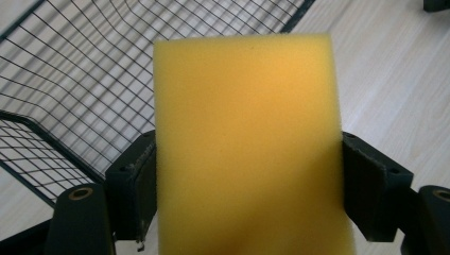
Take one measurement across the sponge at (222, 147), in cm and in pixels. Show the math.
Actual size ≈ 6.5 cm
Edge pixels: (157, 149), (341, 144)
Apparent size = √((341 − 157)² + (149 − 144)²) = 184 px
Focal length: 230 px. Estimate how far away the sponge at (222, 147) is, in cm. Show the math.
Depth = focal length × actual size ÷ apparent size = 230 × 6.5 ÷ 184 = 8.1 cm
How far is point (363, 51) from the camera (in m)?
0.25
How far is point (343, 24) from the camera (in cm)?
25.3
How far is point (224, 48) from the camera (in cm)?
8.1
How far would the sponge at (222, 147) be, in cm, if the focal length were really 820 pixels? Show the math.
Depth = focal length × actual size ÷ apparent size = 820 × 6.5 ÷ 184 = 29.0 cm
